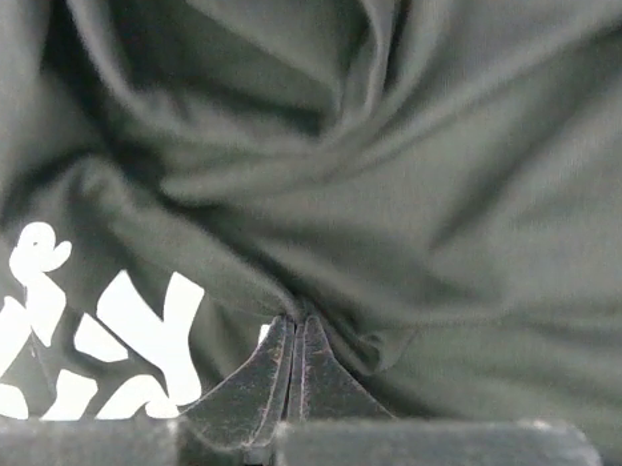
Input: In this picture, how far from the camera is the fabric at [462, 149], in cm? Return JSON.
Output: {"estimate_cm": 12.9}
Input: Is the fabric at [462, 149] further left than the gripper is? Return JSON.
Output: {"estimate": false}
